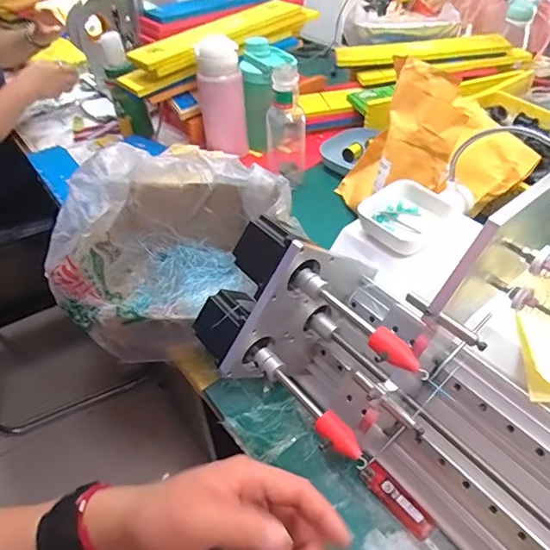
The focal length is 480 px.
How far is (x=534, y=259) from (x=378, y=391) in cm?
15.3

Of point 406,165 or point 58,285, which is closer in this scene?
point 58,285

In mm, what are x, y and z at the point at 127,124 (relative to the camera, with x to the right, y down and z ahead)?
(-298, -303, 967)

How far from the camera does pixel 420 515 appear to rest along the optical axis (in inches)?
17.13

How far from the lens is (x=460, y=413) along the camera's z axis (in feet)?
1.304

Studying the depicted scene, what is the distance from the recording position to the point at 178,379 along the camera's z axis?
1.315m

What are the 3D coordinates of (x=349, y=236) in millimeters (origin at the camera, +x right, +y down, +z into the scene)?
(83, -43, 533)

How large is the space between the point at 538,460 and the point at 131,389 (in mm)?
1202

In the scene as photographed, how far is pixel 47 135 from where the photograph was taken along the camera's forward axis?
994 millimetres

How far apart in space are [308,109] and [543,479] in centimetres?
80.7

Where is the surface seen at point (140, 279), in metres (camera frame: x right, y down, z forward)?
(-0.178, 0.006, 0.638)

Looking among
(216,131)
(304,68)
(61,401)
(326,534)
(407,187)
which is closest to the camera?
(326,534)

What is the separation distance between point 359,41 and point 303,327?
2.746 ft

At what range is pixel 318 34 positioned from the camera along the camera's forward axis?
1.245m

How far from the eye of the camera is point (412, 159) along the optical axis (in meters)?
0.639

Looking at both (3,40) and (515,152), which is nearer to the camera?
(515,152)

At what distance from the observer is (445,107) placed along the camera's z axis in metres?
0.604

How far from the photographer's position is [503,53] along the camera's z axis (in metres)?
0.997

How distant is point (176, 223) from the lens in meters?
0.658

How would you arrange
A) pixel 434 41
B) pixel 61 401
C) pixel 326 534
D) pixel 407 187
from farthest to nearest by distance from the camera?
pixel 61 401, pixel 434 41, pixel 407 187, pixel 326 534

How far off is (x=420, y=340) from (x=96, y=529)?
0.914ft

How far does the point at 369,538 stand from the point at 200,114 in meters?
0.743

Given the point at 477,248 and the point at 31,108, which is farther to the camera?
the point at 31,108
